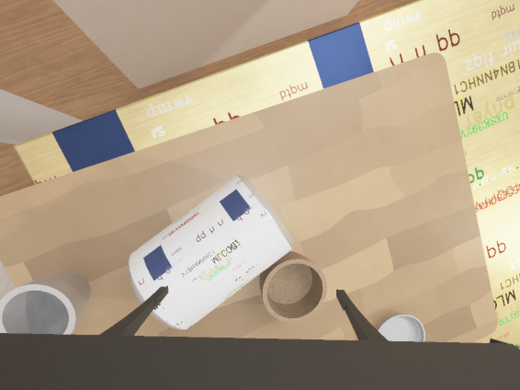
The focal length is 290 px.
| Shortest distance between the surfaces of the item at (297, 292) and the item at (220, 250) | 0.008m |
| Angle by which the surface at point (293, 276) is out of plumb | 90° |
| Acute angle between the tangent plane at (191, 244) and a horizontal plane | 32° |
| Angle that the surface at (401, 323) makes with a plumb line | 88° |
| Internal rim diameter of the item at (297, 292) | 0.051m |
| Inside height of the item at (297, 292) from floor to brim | 0.026m |
